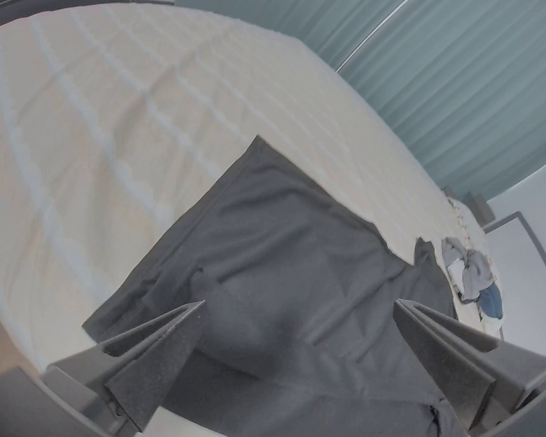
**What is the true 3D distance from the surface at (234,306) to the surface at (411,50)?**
162.3 cm

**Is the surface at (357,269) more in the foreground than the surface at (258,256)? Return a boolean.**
false

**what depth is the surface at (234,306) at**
15.4 cm

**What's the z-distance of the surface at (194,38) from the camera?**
32.5 cm

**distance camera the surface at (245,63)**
38.3 cm

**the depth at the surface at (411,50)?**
86.9 cm

